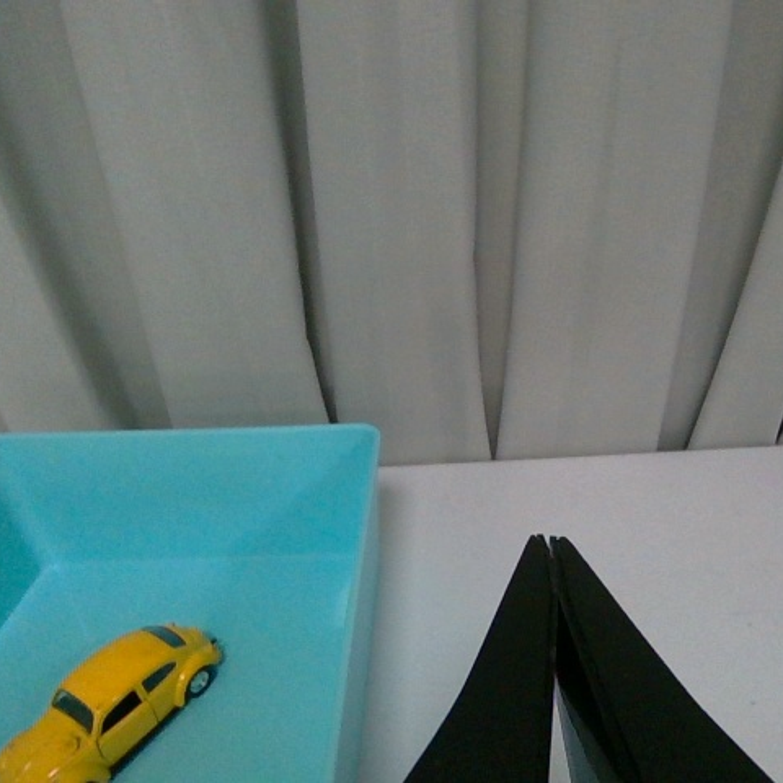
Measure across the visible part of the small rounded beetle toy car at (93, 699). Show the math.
True size ≈ 4.9 cm
Edges: (69, 674), (139, 747)
Size in pixels = √((139 − 69)² + (747 − 674)²) = 101 px
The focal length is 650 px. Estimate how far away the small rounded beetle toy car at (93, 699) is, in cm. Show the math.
Depth = focal length × true size / size in pixels = 650 × 4.9 / 101 = 31.5 cm
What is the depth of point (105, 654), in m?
0.33
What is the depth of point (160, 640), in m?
0.34
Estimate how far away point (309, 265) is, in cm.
43.7
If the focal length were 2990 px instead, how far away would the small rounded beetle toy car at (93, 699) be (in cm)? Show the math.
Depth = focal length × true size / size in pixels = 2990 × 4.9 / 101 = 145.1 cm
